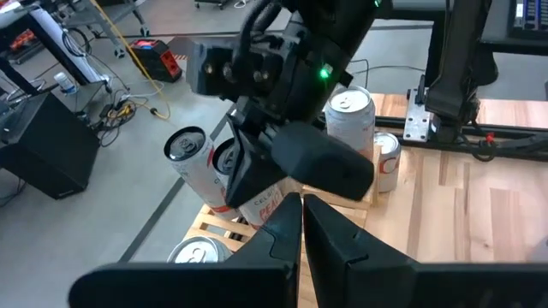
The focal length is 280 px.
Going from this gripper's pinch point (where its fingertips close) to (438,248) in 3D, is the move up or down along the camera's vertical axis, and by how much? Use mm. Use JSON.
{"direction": "down", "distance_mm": 144}

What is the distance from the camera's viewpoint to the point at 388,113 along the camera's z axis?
711mm

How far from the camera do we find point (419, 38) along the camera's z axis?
7.676ft

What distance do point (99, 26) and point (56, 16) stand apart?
4.869 ft

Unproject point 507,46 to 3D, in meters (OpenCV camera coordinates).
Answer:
(0.595, -0.283, 0.707)

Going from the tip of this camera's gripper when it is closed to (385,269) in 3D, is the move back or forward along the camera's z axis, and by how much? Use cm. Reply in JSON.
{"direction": "back", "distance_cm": 6.7}

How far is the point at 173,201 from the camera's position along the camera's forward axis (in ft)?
6.001

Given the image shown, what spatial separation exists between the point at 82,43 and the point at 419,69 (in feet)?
10.861

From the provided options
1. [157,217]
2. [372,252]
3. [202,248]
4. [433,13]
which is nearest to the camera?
[372,252]

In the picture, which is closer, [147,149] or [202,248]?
[202,248]

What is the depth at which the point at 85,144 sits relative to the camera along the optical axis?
7.477ft

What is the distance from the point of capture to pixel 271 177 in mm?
232

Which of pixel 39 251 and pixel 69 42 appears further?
pixel 69 42

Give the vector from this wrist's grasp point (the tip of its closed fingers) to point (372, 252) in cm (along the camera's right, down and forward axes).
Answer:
(1.1, 0.2, -4.9)

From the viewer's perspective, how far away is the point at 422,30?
2.413 meters

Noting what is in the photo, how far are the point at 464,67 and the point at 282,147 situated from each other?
45.5 cm

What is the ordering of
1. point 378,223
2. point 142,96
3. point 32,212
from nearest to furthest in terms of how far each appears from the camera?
point 378,223 → point 32,212 → point 142,96

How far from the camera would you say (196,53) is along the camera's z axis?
16.9cm

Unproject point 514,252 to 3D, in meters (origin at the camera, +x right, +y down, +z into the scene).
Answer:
(0.392, 0.159, 0.453)

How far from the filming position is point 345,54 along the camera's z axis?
7.75 inches

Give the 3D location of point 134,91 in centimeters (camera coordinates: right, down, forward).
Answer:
(-151.9, -70.3, 295.8)

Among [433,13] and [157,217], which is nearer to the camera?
[433,13]

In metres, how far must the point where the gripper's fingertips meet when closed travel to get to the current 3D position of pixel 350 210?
0.306

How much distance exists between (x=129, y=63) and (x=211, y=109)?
1.768 m

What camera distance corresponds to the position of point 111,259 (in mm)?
1647

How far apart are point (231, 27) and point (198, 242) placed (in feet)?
11.711

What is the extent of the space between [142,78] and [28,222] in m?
1.769
